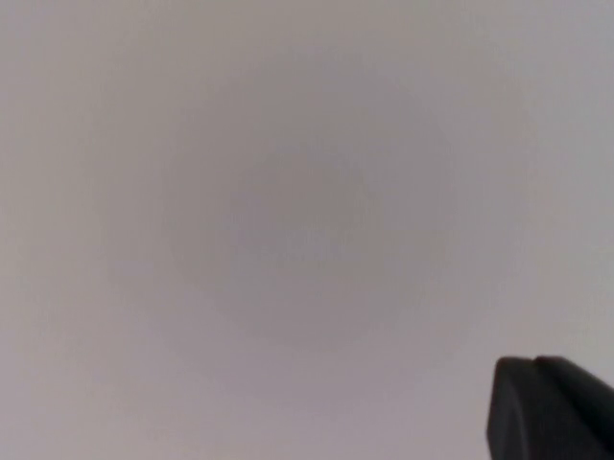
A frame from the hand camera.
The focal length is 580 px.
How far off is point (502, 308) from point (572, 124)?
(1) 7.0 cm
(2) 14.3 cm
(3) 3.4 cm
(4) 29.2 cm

(2)

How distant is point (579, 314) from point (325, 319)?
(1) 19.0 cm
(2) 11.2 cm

(1)

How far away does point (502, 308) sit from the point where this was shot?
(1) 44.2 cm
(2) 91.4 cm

(1)

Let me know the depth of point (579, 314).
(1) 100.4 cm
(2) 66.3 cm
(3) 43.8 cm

(3)

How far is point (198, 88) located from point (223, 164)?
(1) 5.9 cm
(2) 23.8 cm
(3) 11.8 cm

(1)

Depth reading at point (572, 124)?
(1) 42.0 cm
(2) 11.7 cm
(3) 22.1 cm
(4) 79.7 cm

(1)

